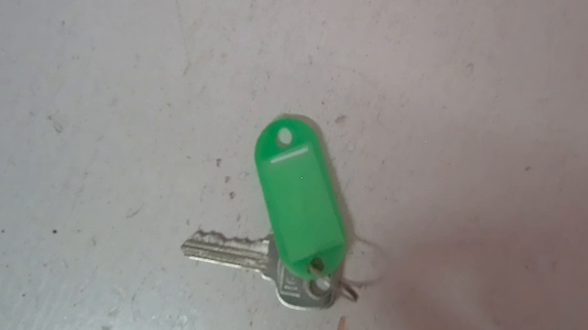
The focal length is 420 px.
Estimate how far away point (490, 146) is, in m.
0.134
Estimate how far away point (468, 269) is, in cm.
13.1
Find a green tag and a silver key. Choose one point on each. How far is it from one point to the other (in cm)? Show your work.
Green tag: at (291, 162), depth ≈ 13.8 cm
Silver key: at (237, 253), depth ≈ 14.0 cm
Gap in the image plane ≈ 3.4 cm
Depth gap = 14.0 − 13.8 = 0.2 cm
Distance = √(gap in the image plane² + depth gap²) = √(3.4² + 0.2²) = 3.4 cm
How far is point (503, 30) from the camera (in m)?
0.138
